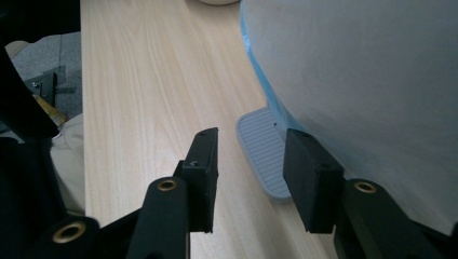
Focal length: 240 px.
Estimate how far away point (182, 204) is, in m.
0.062
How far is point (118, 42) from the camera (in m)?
0.285
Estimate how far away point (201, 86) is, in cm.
23.4
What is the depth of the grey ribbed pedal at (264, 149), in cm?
17.1
